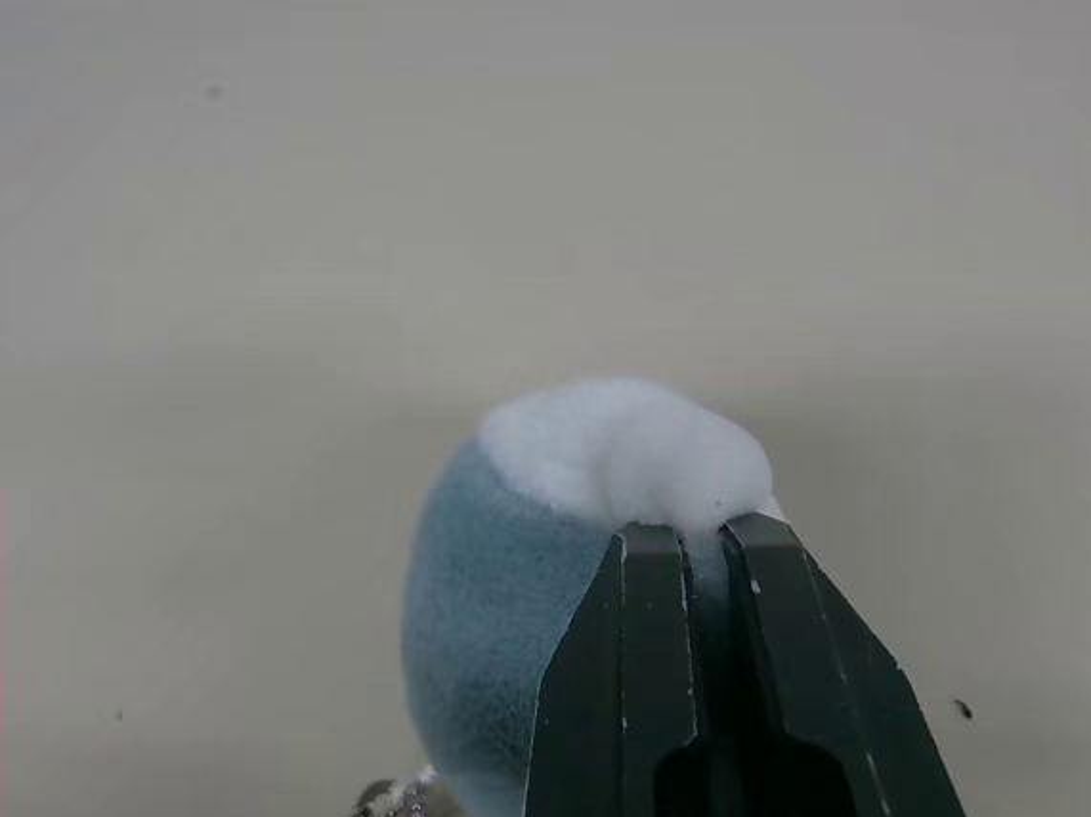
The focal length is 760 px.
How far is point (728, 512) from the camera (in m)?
0.091
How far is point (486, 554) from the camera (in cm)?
10.1
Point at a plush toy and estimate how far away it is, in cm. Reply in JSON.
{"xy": [570, 462], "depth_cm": 10.3}
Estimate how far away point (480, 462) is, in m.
0.109
